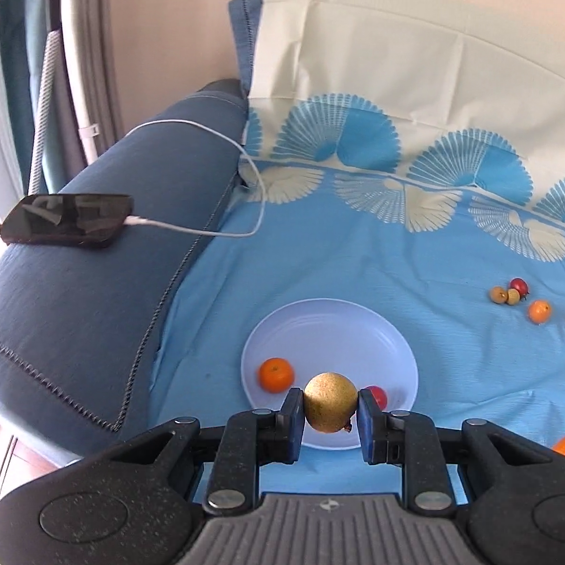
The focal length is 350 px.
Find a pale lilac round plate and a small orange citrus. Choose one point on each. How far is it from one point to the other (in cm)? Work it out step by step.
Pale lilac round plate: at (323, 327), depth ≈ 42.5 cm
Small orange citrus: at (276, 374), depth ≈ 35.0 cm
Gap in the image plane ≈ 6.4 cm
Depth gap = 42.5 - 35.0 = 7.5 cm
Total distance = sqrt(gap in the image plane^2 + depth gap^2) = sqrt(6.4^2 + 7.5^2) = 9.9 cm
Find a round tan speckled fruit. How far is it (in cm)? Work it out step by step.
Position in the image: (330, 408)
Edge pixels: (330, 372), (330, 433)
Size in pixels = 433 - 372 = 61 px
True size ≈ 2.4 cm
Depth = focal length * true size / size in pixels = 350 * 2.4 / 61 = 13.8 cm
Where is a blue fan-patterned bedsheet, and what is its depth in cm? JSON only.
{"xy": [437, 261], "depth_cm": 55.0}
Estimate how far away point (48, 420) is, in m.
0.20
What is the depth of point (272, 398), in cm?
35.3
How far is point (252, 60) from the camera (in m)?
0.56
